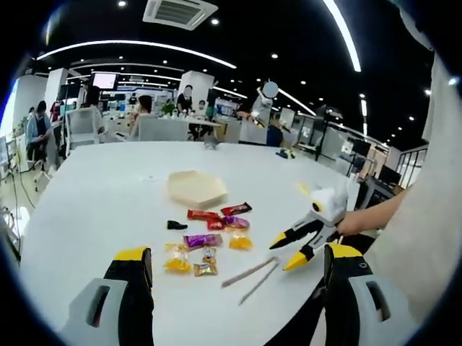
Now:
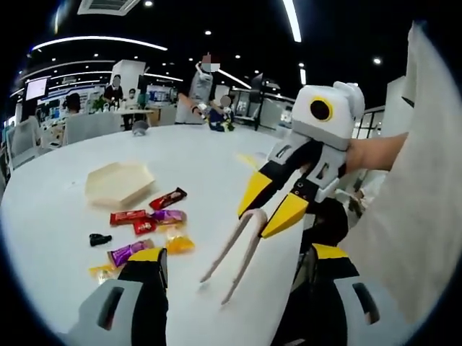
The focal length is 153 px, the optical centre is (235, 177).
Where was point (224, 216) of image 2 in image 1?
[277, 231]
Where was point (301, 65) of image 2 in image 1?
[362, 96]
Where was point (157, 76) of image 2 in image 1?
[225, 91]
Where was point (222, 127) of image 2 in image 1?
[286, 154]
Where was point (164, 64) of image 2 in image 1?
[232, 81]
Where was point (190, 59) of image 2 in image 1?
[258, 80]
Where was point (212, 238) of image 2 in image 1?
[265, 245]
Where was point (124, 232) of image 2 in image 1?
[198, 225]
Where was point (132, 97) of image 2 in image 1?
[201, 108]
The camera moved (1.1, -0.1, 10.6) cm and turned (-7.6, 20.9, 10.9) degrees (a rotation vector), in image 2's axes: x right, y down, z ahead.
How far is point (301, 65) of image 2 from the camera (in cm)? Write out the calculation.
In image 1: (362, 96)
Lens distortion: too large to triangulate
Depth by eye ≈ 297.8 cm
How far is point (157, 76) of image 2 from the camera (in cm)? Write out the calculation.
In image 1: (225, 91)
Lens distortion: too large to triangulate
Depth by eye ≈ 419.4 cm
